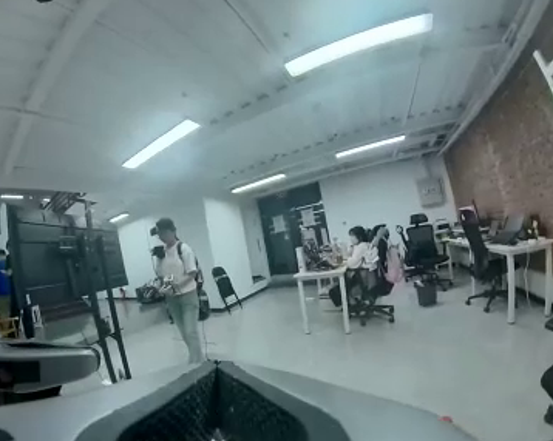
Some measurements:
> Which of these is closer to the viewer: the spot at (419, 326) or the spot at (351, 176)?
The spot at (419, 326).
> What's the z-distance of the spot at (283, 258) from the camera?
Around 5.72 metres.
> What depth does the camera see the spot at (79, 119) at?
Around 1.91 metres.
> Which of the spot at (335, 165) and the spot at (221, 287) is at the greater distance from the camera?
The spot at (335, 165).
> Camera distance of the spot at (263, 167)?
Around 4.84 metres.
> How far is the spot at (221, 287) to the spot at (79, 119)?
Around 3.54 metres.
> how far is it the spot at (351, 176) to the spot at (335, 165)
Around 0.42 metres.
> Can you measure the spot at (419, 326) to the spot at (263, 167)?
Around 3.82 metres.
